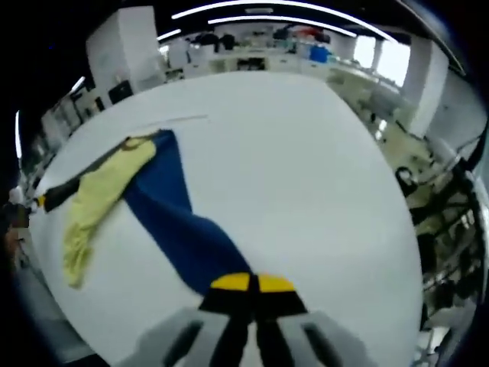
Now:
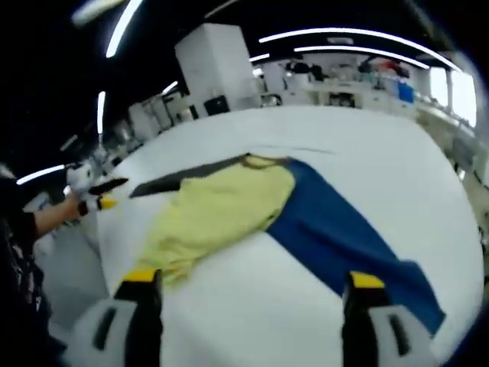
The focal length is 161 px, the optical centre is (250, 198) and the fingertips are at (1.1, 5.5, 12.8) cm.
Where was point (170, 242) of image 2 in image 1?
[73, 230]
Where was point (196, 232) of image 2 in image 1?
[84, 217]
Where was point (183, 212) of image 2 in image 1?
[79, 206]
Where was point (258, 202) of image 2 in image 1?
[120, 179]
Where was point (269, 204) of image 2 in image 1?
[126, 177]
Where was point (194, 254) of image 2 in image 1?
[85, 234]
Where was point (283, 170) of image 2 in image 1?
[150, 144]
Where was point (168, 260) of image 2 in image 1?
[73, 243]
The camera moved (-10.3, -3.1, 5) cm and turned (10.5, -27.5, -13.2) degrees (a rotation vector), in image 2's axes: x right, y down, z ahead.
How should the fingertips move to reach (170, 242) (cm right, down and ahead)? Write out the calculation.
Match in image 1: (73, 230)
Lens distortion: too large to triangulate
Estimated depth ≈ 22.8 cm
Right of the camera ≈ -12.8 cm
Down from the camera ≈ 7.1 cm
Offset = (right, down, depth) − fingertips = (-12.8, 7.1, 22.8) − (1.1, 5.5, 12.8) = (-13.9, 1.6, 10.0) cm
Between the fingers? no
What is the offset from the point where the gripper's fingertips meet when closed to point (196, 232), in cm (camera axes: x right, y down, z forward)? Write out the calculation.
Match in image 1: (84, 217)
Lens distortion: too large to triangulate
Estimated depth ≈ 24.4 cm
Right of the camera ≈ -8.6 cm
Down from the camera ≈ 5.4 cm
Offset = (right, down, depth) − fingertips = (-8.6, 5.4, 24.4) − (1.1, 5.5, 12.8) = (-9.7, -0.1, 11.6) cm
Between the fingers? no
